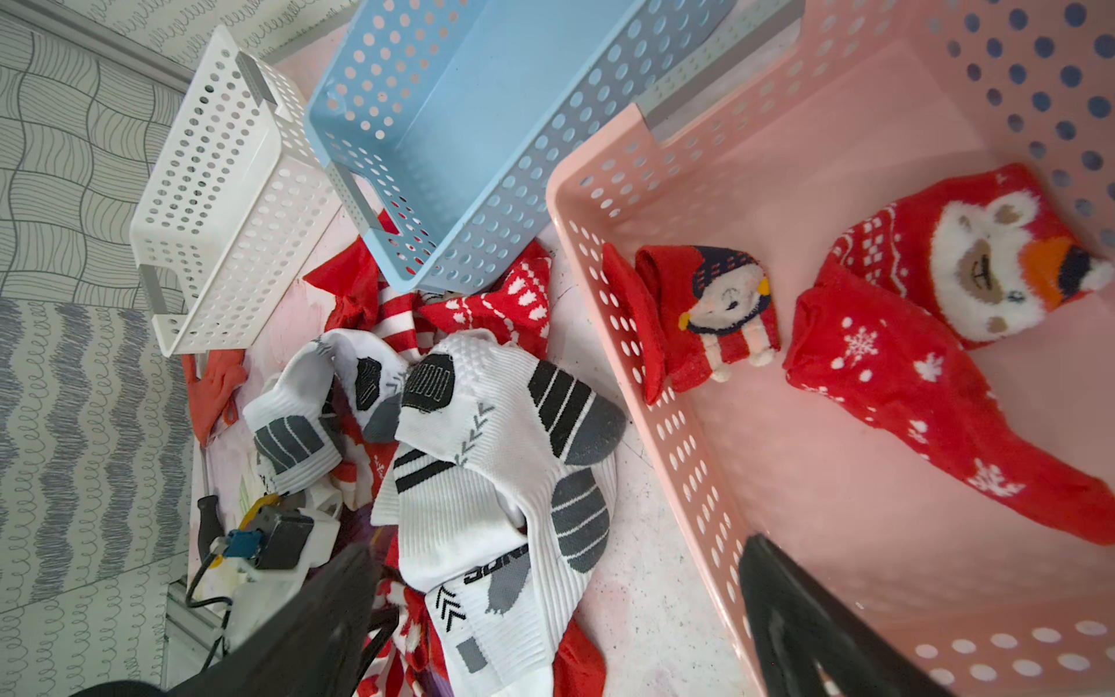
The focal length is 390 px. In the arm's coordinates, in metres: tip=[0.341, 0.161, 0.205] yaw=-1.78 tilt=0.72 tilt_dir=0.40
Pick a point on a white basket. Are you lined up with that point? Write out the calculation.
White basket: pixel (253, 204)
Where the gripper would land, going straight down: (652, 477)
Error right in the image ~ -0.374 m
Error up in the image ~ 0.201 m
Image right, in the arm's axes = (cos(yaw), sin(yaw)) = (cos(-1.78), sin(-1.78)) = (-0.208, -0.978)
Image up, in the arm's axes = (-sin(yaw), cos(yaw)) = (0.978, -0.208)
Move = error right * image right + error up * image up = -0.374 * (-0.208, -0.978) + 0.201 * (0.978, -0.208) = (0.274, 0.324) m
Target = tip + move = (0.341, 0.161) + (0.274, 0.324) = (0.615, 0.485) m
Length of the move = sqrt(0.274**2 + 0.324**2) = 0.424 m
Lined up (within 0.02 m)? 0.424 >= 0.02, so no
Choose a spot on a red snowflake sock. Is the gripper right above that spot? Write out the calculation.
Red snowflake sock: pixel (873, 354)
Where the gripper would land, going straight down: (652, 477)
Error right in the image ~ 0.096 m
Error up in the image ~ 0.055 m
Image right, in the arm's axes = (cos(yaw), sin(yaw)) = (cos(-1.78), sin(-1.78)) = (-0.208, -0.978)
Image up, in the arm's axes = (-sin(yaw), cos(yaw)) = (0.978, -0.208)
Move = error right * image right + error up * image up = 0.096 * (-0.208, -0.978) + 0.055 * (0.978, -0.208) = (0.034, -0.105) m
Target = tip + move = (0.341, 0.161) + (0.034, -0.105) = (0.375, 0.056) m
Length of the move = sqrt(0.034**2 + (-0.105)**2) = 0.110 m
Lined up (within 0.02 m)? 0.110 >= 0.02, so no
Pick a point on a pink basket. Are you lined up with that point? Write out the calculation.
Pink basket: pixel (873, 114)
Where the gripper would land, going straight down: (652, 477)
Error right in the image ~ 0.112 m
Error up in the image ~ 0.183 m
Image right, in the arm's axes = (cos(yaw), sin(yaw)) = (cos(-1.78), sin(-1.78)) = (-0.208, -0.978)
Image up, in the arm's axes = (-sin(yaw), cos(yaw)) = (0.978, -0.208)
Move = error right * image right + error up * image up = 0.112 * (-0.208, -0.978) + 0.183 * (0.978, -0.208) = (0.156, -0.148) m
Target = tip + move = (0.341, 0.161) + (0.156, -0.148) = (0.497, 0.013) m
Length of the move = sqrt(0.156**2 + (-0.148)**2) = 0.215 m
Lined up (within 0.02 m)? 0.215 >= 0.02, so no
